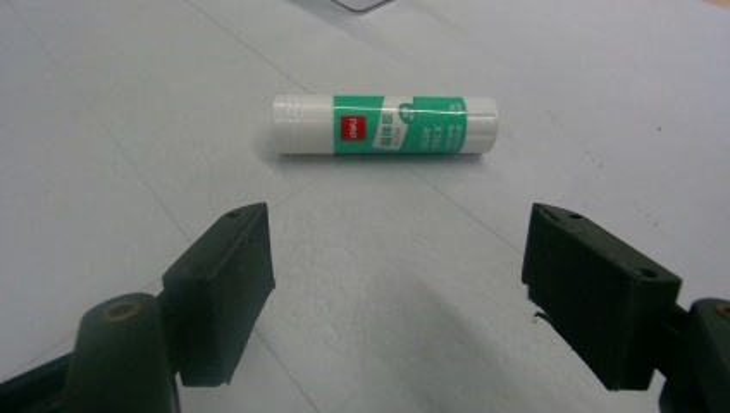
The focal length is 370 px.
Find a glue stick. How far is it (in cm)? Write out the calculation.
Location: (326, 124)
Edges: (274, 124), (496, 124)
Size in the image = 496 - 274 = 222 px
Physical size ≈ 9.4 cm
Distance from the camera = focal length · physical size / size in the image = 370 · 9.4 / 222 = 15.7 cm
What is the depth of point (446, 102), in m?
0.161
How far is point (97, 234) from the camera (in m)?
0.143
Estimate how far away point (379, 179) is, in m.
0.166
